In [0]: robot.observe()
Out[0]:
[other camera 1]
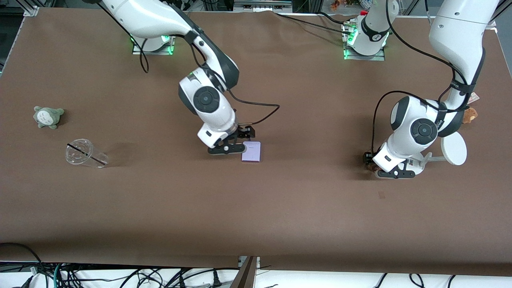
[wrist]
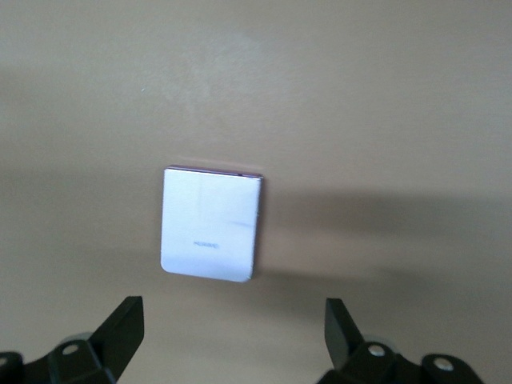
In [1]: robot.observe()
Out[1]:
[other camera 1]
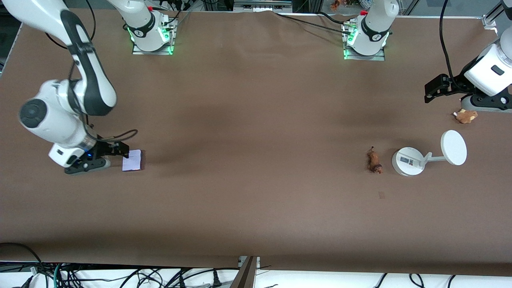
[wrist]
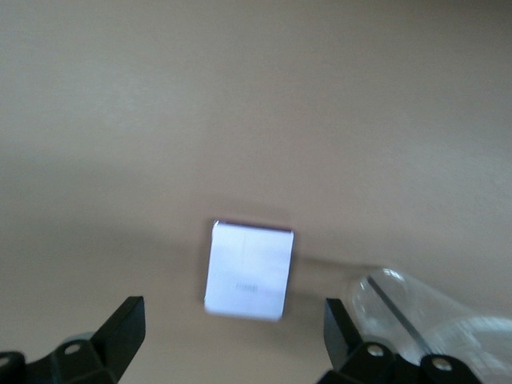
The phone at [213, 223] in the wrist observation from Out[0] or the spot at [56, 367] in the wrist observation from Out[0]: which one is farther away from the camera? The phone at [213, 223] in the wrist observation from Out[0].
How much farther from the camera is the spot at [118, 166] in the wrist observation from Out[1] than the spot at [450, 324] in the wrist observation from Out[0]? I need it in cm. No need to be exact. 5 centimetres.
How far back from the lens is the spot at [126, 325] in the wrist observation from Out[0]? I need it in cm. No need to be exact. 13 centimetres.
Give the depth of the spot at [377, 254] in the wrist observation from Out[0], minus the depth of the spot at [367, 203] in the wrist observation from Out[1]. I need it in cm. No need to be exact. -5 centimetres.
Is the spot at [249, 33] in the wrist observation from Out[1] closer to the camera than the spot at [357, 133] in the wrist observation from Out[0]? Nope.
